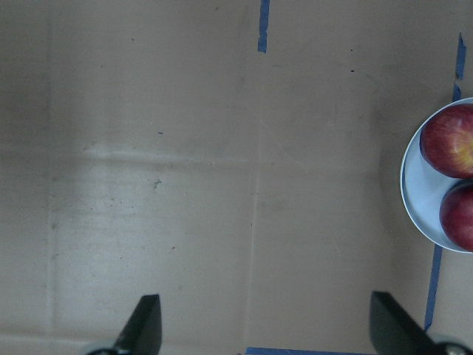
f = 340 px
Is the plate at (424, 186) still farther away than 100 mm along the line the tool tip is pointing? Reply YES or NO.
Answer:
YES
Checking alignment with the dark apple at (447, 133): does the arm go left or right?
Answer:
right
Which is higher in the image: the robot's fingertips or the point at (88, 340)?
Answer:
the robot's fingertips
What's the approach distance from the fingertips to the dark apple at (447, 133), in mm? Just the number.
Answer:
192
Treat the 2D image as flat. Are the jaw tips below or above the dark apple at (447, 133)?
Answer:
below
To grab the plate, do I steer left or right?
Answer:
right
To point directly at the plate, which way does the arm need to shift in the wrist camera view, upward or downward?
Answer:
up
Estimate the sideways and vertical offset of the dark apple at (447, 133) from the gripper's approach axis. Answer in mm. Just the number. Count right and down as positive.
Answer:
(195, -83)
